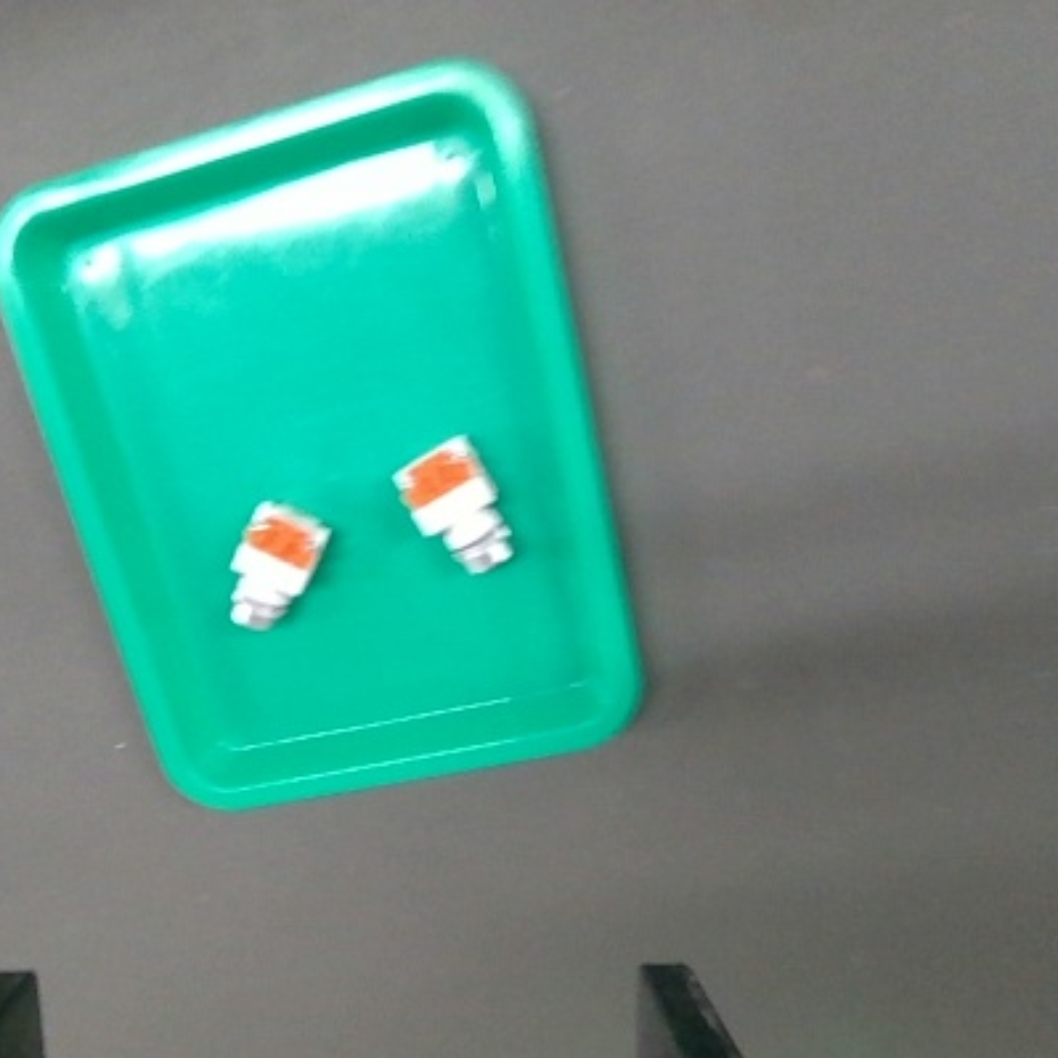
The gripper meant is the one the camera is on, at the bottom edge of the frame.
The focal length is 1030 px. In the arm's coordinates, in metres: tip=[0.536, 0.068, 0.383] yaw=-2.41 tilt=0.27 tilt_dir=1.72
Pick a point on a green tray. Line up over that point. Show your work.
Green tray: pixel (269, 306)
Where the gripper would land: (495, 547)
Error right in the picture ≈ -0.115 m
Error up in the picture ≈ 0.117 m
Picture right, in the arm's axes = (cos(yaw), sin(yaw)) = (cos(-2.41), sin(-2.41)) = (-0.744, -0.668)
Picture up, in the arm's axes = (-sin(yaw), cos(yaw)) = (0.668, -0.744)
Move = error right * picture right + error up * picture up = -0.115 * (-0.744, -0.668) + 0.117 * (0.668, -0.744) = (0.164, -0.010) m
Goal = tip + move = (0.536, 0.068) + (0.164, -0.010) = (0.700, 0.058) m
Length of the move = sqrt(0.164^2 + (-0.010)^2) = 0.164 m
Lined up before the move (within 0.02 m)? 0.164 >= 0.02, so no
